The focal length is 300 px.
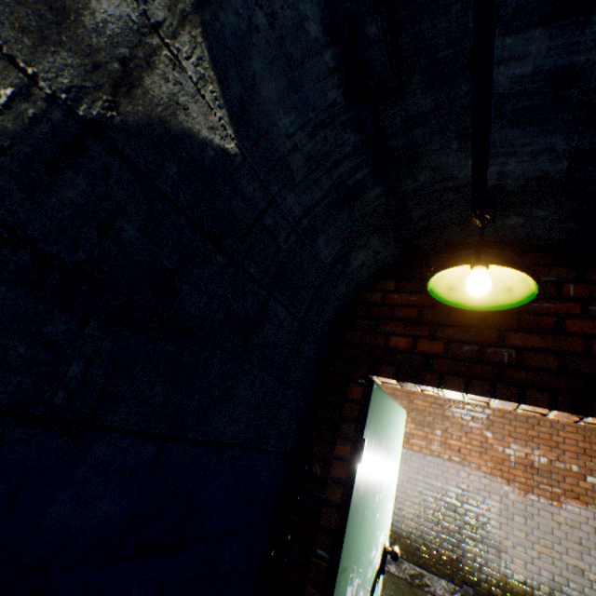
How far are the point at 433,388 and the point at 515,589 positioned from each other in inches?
203

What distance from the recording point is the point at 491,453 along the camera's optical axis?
5.06 meters

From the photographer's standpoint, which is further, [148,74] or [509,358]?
[509,358]

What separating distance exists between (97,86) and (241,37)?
460 millimetres

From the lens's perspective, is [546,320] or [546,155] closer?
[546,155]

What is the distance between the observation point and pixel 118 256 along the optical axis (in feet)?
2.75

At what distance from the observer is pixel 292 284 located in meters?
1.54

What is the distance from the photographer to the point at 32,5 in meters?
0.63

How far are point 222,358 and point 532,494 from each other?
19.5 feet

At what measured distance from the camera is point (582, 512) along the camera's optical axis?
14.1 ft

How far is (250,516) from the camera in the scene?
1.40 meters

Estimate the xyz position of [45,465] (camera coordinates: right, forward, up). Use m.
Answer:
(-0.61, 0.72, -0.40)

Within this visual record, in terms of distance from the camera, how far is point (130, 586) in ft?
3.01

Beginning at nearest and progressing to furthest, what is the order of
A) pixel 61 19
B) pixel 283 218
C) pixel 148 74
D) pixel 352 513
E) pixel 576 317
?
pixel 61 19 < pixel 148 74 < pixel 283 218 < pixel 576 317 < pixel 352 513

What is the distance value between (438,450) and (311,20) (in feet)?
20.6

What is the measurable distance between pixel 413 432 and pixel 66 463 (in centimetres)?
609

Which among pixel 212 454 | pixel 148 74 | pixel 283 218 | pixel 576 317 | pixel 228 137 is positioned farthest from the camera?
pixel 576 317

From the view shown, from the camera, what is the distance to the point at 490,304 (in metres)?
1.52

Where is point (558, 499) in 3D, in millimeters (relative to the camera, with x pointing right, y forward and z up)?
(3910, 4477, -3029)

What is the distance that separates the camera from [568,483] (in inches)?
177

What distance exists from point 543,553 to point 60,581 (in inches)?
245

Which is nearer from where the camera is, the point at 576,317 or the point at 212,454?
the point at 212,454

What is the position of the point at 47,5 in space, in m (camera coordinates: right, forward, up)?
(-0.54, 0.65, 0.63)
